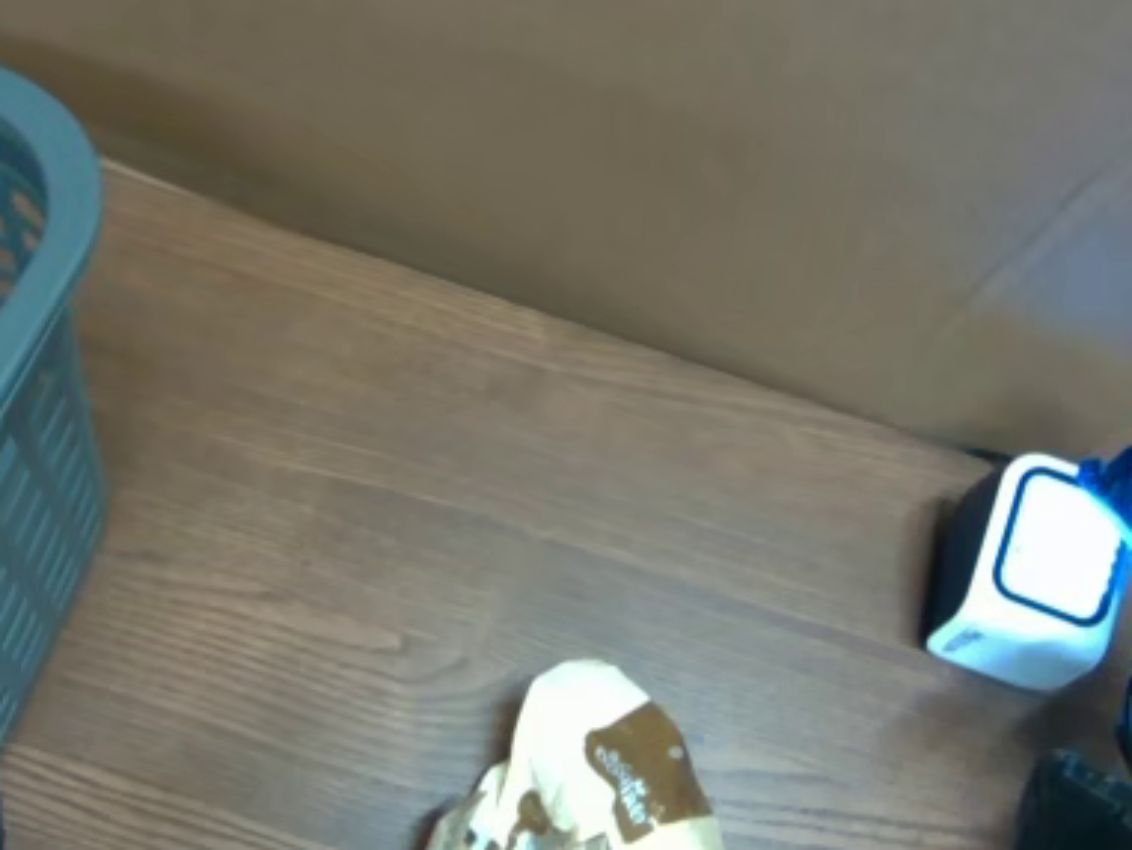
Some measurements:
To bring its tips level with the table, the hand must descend 0.465 meters.
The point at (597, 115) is 0.170 meters above the table.
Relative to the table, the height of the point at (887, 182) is 0.194 meters.
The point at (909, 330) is 0.091 meters above the table.
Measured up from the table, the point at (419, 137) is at 0.108 meters.
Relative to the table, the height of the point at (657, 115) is 0.184 meters.
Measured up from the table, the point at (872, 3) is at 0.286 meters.
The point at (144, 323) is 0.000 meters above the table.
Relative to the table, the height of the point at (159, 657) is 0.000 meters.
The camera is 0.565 meters above the table.
